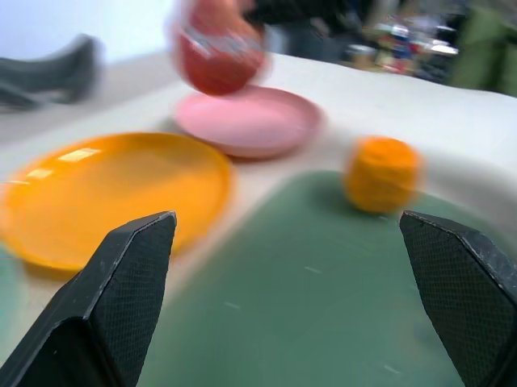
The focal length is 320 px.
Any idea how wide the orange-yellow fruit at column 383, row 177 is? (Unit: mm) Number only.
54
